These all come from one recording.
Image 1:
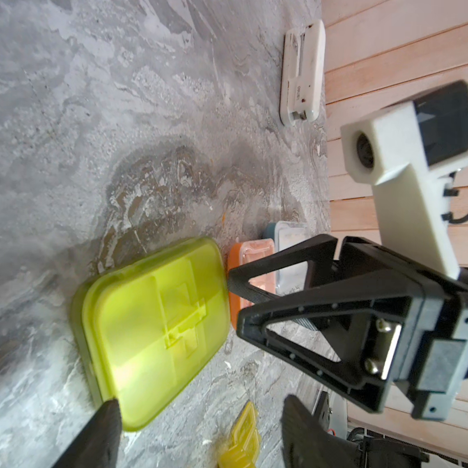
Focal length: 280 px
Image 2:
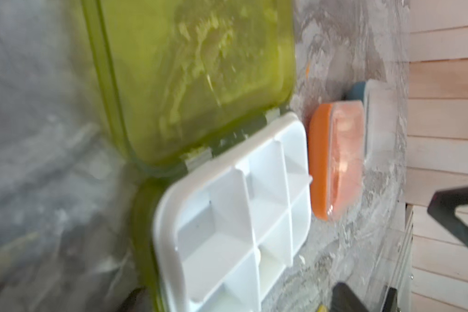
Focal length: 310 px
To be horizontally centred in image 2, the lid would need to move left.
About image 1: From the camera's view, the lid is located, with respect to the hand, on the left.
